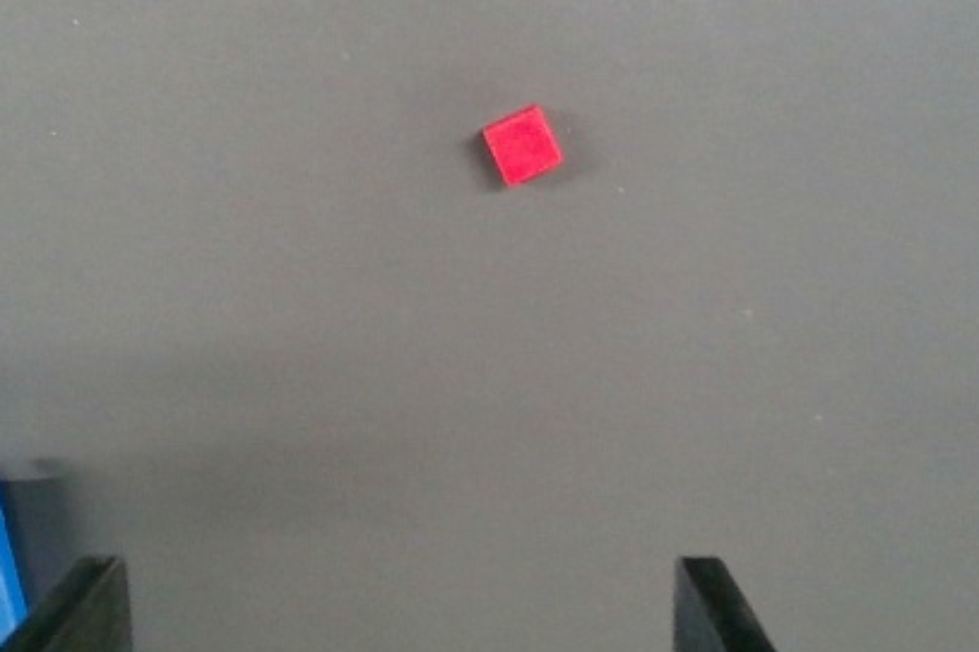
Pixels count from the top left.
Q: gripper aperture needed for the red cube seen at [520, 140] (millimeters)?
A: 36
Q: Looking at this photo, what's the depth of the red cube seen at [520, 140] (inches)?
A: 22.1
